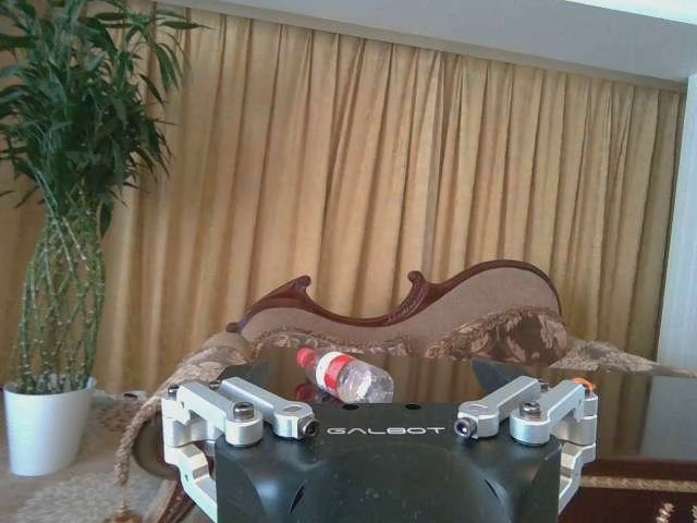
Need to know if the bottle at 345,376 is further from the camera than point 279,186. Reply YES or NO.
NO.

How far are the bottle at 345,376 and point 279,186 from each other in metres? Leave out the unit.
2.12

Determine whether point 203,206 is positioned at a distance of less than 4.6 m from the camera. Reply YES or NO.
YES.

